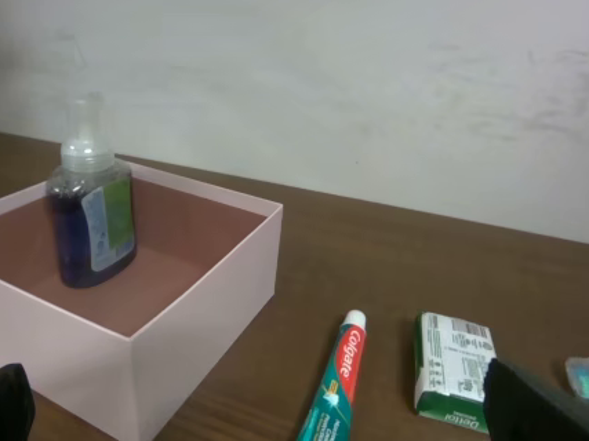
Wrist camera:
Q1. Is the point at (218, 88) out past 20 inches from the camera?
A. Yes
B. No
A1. A.

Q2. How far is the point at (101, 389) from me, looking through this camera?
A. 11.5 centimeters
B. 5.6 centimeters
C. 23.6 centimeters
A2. C.

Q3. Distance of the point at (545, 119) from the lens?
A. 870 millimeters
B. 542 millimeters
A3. B.

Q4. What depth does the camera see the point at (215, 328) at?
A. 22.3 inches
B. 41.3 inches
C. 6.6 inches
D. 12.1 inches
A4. D.

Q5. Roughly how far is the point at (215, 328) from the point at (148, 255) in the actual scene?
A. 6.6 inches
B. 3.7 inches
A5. A.

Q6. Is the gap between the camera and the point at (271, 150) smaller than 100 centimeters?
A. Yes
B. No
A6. A.

